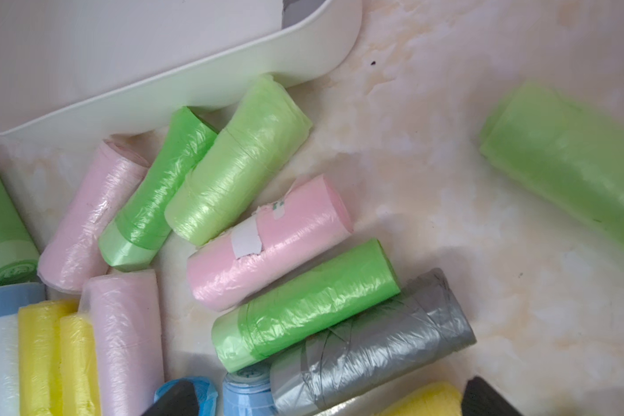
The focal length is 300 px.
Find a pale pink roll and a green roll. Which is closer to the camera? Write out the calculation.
Pale pink roll: pixel (72, 262), depth ≈ 27.4 cm
Green roll: pixel (352, 282), depth ≈ 20.6 cm
Depths: 20.6 < 27.4
Closer: green roll
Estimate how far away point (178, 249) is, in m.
0.29
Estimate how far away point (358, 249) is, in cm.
21.3
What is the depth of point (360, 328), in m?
0.21
